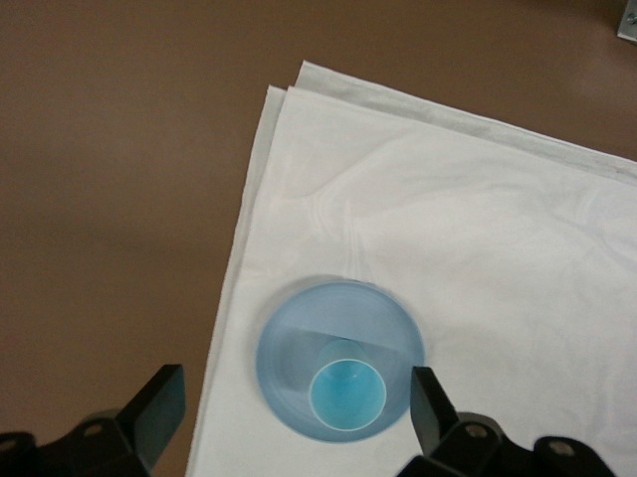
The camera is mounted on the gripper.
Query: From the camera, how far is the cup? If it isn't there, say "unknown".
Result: 17.0 inches
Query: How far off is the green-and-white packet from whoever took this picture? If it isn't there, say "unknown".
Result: unknown
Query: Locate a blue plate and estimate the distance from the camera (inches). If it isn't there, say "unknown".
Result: 298,338, 18.1 inches
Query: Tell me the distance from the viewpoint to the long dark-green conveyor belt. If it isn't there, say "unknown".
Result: unknown
